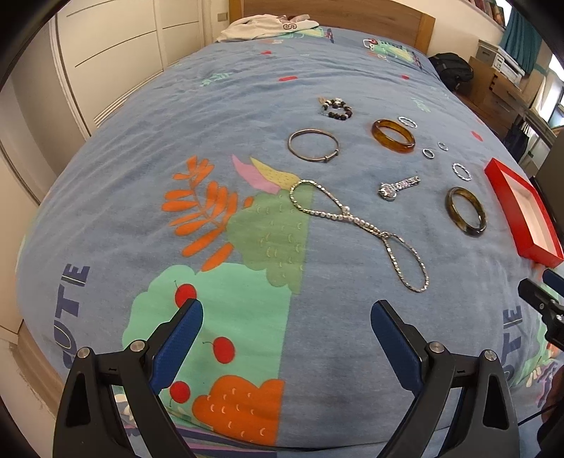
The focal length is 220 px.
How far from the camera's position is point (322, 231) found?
20.3 cm

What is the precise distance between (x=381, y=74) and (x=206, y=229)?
0.755 m

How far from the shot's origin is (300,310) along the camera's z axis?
0.546 feet

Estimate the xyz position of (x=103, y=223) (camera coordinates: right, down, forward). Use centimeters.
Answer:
(-23.6, -2.2, 20.5)

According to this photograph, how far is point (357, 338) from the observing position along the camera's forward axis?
0.156 metres

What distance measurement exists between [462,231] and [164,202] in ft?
1.194

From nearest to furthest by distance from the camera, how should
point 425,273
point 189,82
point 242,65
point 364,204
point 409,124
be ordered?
point 425,273 → point 364,204 → point 409,124 → point 189,82 → point 242,65

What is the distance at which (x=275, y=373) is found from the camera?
0.469ft

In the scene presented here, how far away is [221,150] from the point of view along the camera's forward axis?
0.253m

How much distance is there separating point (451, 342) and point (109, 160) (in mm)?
531

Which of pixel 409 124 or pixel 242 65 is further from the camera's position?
pixel 242 65

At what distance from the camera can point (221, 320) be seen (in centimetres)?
16.0

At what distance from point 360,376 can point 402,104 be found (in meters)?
0.539

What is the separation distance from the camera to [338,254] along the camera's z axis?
19.2 cm

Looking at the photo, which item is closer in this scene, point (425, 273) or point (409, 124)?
point (425, 273)

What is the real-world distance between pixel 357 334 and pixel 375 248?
85 millimetres

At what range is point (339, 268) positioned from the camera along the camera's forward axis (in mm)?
186

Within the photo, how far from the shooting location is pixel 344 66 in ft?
1.702

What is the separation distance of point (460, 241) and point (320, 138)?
0.746 feet

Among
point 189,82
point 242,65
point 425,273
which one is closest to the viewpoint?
point 425,273

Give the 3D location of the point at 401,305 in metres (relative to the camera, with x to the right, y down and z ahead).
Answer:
(0.103, 0.058, 0.170)

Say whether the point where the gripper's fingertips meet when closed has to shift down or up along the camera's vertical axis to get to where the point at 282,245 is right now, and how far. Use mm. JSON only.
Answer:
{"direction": "up", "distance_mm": 30}

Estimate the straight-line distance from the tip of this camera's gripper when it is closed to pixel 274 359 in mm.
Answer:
60

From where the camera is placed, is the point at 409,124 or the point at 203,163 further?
the point at 409,124

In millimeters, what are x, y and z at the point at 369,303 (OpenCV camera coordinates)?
(71, 54, 171)

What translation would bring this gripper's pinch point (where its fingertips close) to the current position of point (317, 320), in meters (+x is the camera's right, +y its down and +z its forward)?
(0.025, 0.029, 0.033)

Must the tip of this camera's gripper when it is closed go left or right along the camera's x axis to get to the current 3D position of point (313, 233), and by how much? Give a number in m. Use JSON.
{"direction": "right", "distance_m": 0.026}
